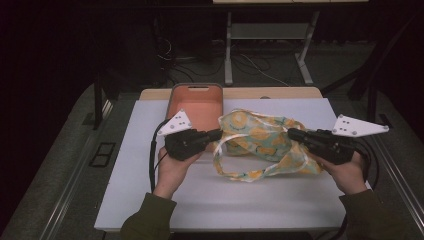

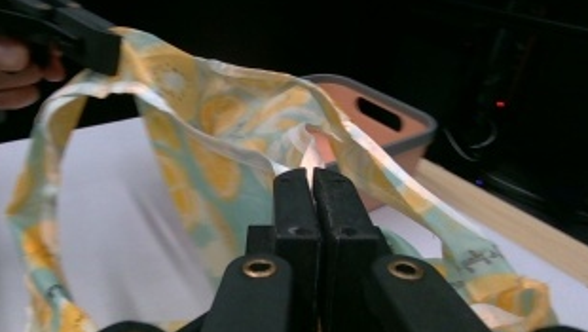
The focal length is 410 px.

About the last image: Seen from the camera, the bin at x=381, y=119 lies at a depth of 52.6 cm.
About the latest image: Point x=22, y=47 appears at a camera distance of 22.8 cm.
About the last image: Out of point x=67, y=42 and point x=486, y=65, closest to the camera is point x=67, y=42.
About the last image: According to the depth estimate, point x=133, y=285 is 33.9 cm from the camera.
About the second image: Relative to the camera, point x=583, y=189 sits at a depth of 134.6 cm.
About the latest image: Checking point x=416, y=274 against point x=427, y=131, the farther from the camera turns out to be point x=427, y=131.
